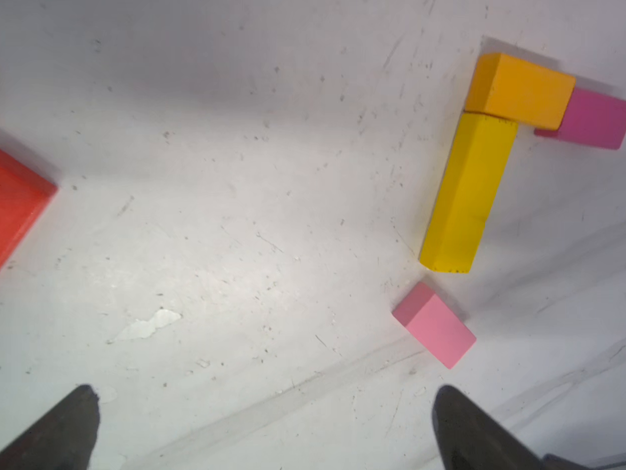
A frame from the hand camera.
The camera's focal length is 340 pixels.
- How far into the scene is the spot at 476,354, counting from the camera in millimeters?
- 292 mm
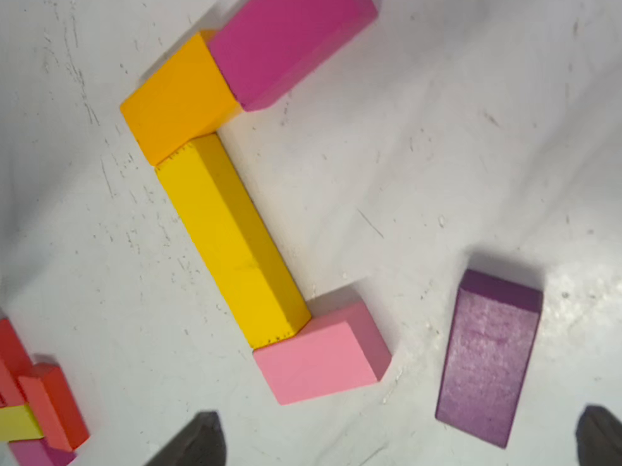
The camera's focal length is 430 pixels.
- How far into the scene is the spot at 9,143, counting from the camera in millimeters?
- 292 mm
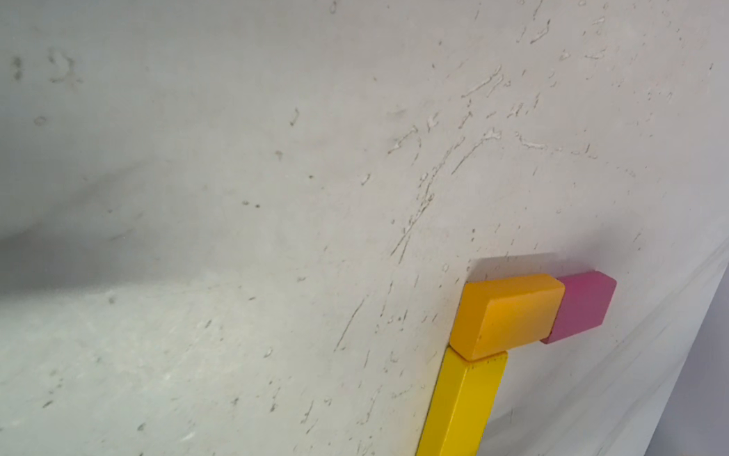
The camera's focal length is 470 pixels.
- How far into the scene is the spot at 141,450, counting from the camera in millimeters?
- 144 mm
